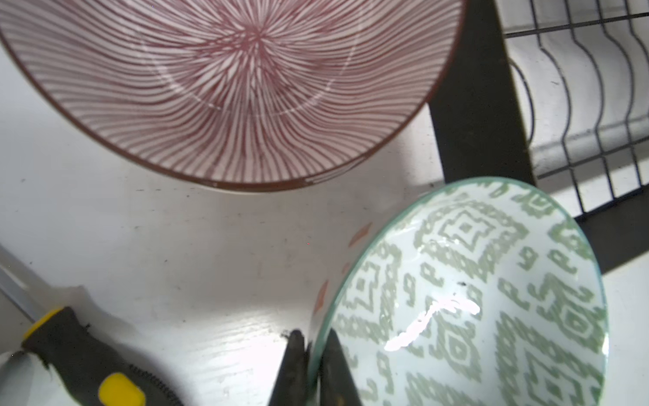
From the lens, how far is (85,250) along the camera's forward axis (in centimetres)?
13.1

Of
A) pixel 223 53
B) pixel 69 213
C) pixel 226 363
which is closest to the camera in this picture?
pixel 223 53

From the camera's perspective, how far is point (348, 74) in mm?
105

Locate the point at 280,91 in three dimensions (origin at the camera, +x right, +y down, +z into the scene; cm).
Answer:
(-1.7, -4.0, 10.8)

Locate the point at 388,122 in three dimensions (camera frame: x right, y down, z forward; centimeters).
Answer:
(1.6, -2.0, 7.6)

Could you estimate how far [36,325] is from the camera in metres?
0.116

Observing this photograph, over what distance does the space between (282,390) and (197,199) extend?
3.99 inches

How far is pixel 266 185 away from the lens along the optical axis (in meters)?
0.065

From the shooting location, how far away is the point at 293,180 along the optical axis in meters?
0.066

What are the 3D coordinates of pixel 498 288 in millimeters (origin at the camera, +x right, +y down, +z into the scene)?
(78, 35, 141)

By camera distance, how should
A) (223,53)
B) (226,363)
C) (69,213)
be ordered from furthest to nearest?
(226,363) > (69,213) > (223,53)

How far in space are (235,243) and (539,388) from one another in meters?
0.145

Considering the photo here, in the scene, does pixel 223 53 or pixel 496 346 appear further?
pixel 496 346

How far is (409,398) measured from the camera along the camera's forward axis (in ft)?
0.455

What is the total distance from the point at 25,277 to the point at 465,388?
0.197m

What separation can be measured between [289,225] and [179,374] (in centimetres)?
8.5

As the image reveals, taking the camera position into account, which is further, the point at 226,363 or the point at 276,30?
the point at 226,363

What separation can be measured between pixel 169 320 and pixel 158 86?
106 millimetres

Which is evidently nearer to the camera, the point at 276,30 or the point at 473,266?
the point at 276,30

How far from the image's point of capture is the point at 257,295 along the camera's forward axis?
0.521 ft

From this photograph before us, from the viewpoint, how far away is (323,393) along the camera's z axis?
7.4 centimetres

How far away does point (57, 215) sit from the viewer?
12.7cm

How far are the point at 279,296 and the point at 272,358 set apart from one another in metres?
0.030
